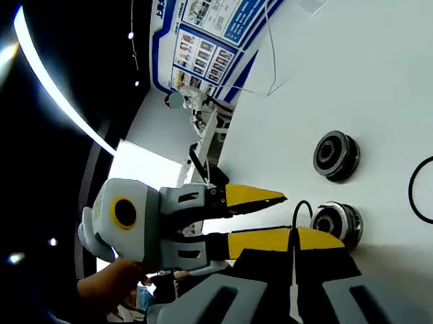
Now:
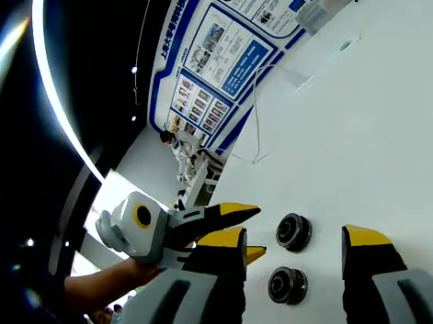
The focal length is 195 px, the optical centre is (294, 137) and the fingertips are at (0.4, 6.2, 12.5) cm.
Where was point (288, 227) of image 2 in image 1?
[330, 148]
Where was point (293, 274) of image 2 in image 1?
[346, 212]
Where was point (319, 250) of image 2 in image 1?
[374, 175]
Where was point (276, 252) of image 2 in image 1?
[316, 183]
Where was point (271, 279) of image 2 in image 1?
[314, 220]
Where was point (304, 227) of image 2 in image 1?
[352, 148]
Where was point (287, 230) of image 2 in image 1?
[329, 153]
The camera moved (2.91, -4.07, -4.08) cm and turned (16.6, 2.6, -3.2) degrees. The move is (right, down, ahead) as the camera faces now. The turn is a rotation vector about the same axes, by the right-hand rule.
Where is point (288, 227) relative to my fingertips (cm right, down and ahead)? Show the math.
Same point in image 1: (330, 148)
Lens distortion: small
With the camera's turn undone = (330, 148) rotated by (-16.6, -2.6, 3.2) degrees = (320, 209)
Parallax in x = 320 - 288 = 32 px
Pixels from centre = 320 - 294 = 26 px
Depth = (focal length * move right - pixels from centre * move ahead) / parallax = (195 * 2.91 - 26 * (-4.08)) / 32 = (567.45 - (-106.08)) / 32 = 673.53 / 32 = 21.0 cm
Right of the camera: about -0.7 cm
Down from the camera: about 10.5 cm
From the fingertips = (right, down, depth) - fingertips = (-0.7, 10.5, 21.0) - (0.4, 6.2, 12.5) = (-1.1, 4.3, 8.5) cm
If I closed now, would that point be between the fingertips? no
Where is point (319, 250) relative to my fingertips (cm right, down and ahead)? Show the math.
Same point in image 1: (374, 175)
Lens distortion: significant, but it mostly cancels in the depth
With the camera's turn undone = (374, 175) rotated by (-16.6, -2.6, 3.2) degrees = (368, 243)
Parallax in x = 368 - 319 = 49 px
Pixels from centre = 368 - 294 = 74 px
Depth = (focal length * move right - pixels from centre * move ahead) / parallax = (195 * 2.91 - 74 * (-4.08)) / 49 = (567.45 - (-301.92)) / 49 = 869.37 / 49 = 17.7 cm
Right of the camera: about 2.6 cm
Down from the camera: about 11.8 cm
From the fingertips = (right, down, depth) - fingertips = (2.6, 11.8, 17.7) - (0.4, 6.2, 12.5) = (2.2, 5.6, 5.2) cm
If I closed now, would that point be between the fingertips? no
